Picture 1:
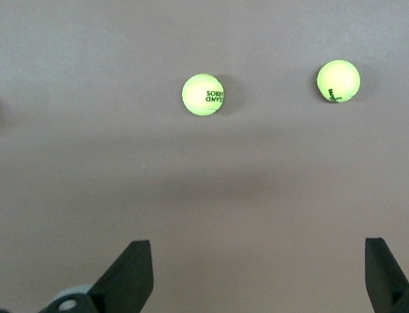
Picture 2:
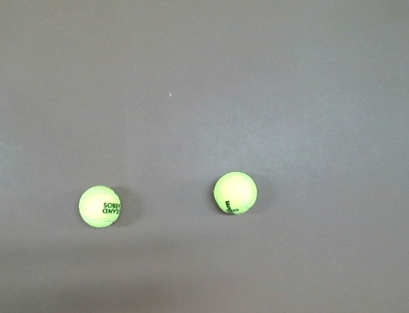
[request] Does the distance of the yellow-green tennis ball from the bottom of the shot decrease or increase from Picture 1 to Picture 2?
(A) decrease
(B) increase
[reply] A
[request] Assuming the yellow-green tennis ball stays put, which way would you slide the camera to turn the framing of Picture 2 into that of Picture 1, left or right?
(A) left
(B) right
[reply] A
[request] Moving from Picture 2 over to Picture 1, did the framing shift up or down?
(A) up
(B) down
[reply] B
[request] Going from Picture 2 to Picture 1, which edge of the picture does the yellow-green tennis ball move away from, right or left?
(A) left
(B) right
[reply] A
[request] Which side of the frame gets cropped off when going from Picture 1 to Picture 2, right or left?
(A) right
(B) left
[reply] B
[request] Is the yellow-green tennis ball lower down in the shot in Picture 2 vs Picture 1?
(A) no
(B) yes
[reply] B
